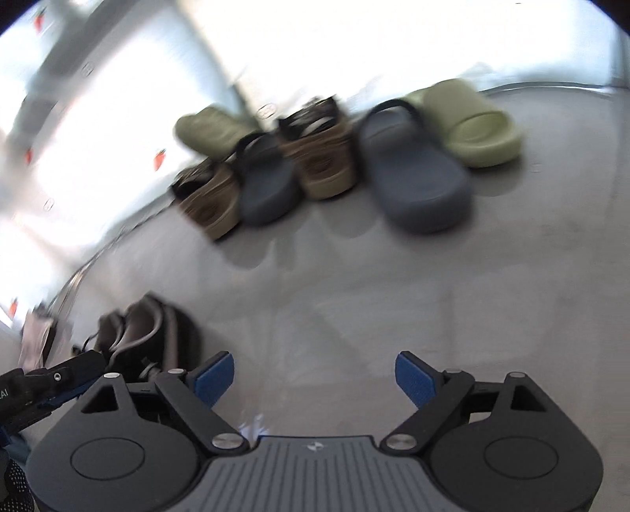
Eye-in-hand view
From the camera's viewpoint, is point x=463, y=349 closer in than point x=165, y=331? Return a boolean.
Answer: True
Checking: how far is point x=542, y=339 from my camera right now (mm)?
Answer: 163 millimetres.
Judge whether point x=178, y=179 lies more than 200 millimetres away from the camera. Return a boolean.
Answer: True
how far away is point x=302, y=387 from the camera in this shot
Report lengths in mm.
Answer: 228 millimetres.
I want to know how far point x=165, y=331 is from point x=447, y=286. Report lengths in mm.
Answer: 257 millimetres.
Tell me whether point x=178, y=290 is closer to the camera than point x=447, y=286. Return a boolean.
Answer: False
